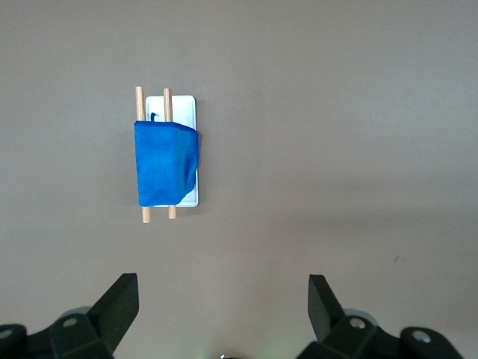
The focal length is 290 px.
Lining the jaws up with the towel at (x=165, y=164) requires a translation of 5.1 inches left and 2.5 inches up.
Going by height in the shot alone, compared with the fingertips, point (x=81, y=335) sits lower.
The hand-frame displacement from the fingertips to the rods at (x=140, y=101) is 6.6 inches left, 6.9 inches up and 14.1 inches forward.
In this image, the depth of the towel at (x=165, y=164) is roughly 20.8 inches.
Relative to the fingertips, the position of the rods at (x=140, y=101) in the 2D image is higher.
